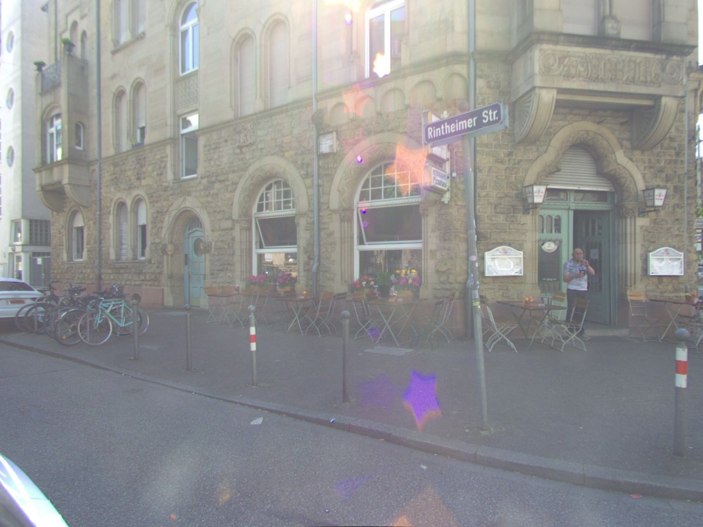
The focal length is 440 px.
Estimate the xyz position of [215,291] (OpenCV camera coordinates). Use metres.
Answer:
(-3.85, 0.77, 12.51)

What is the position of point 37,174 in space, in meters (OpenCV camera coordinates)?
(-12.78, -3.52, 18.19)

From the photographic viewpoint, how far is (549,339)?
7.96 metres

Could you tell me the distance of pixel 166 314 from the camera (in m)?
13.1

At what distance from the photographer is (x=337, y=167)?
9.98 metres

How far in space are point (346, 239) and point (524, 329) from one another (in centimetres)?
418

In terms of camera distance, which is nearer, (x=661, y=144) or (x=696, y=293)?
(x=696, y=293)

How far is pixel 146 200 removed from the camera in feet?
48.7

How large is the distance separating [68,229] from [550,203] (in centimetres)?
1855

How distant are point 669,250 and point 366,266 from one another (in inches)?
247

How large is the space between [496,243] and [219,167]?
8.05 metres

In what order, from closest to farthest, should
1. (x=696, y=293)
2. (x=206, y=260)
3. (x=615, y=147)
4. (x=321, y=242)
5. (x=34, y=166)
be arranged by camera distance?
(x=696, y=293) → (x=615, y=147) → (x=321, y=242) → (x=206, y=260) → (x=34, y=166)

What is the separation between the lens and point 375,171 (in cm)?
1009

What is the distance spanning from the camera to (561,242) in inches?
351

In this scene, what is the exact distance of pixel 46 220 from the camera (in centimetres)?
2190

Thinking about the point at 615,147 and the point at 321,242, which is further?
the point at 321,242

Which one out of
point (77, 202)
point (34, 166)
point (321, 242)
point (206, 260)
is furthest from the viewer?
point (34, 166)

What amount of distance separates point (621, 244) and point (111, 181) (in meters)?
16.2

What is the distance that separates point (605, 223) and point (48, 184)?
63.7 ft

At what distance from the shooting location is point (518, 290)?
8289 mm

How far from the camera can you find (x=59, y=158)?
1861 cm

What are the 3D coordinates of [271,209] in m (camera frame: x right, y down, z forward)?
(-2.21, -1.45, 12.22)

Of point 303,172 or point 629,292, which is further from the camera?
point 303,172
